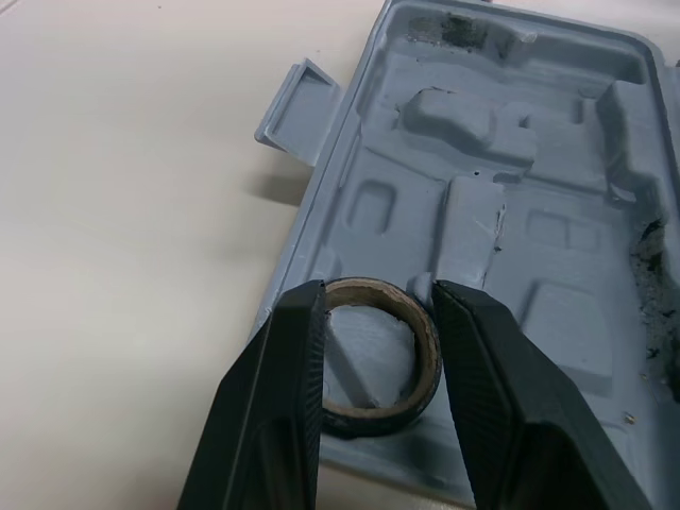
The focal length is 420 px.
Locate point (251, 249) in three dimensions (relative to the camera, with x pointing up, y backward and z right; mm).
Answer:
(2, -131, -31)

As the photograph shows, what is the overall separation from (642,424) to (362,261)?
84 mm

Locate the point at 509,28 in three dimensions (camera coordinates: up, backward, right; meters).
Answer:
(0.103, -0.186, 0.071)

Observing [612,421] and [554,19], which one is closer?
[612,421]

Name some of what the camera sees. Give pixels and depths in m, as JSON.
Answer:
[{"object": "tape roll", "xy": [373, 414], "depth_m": 0.095}]

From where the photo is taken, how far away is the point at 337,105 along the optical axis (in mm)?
151

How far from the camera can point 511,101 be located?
0.173m

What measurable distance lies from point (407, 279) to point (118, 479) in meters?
0.089

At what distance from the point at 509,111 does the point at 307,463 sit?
6.16 inches

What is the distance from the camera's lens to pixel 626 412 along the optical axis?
10.8 centimetres

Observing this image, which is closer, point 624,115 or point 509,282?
point 509,282

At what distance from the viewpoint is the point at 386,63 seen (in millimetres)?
179

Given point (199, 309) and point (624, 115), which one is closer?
point (199, 309)

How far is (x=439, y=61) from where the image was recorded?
0.185 m

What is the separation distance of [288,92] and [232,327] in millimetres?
79

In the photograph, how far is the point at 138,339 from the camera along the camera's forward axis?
114mm

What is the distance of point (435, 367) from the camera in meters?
0.101

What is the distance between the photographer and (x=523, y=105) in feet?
0.562
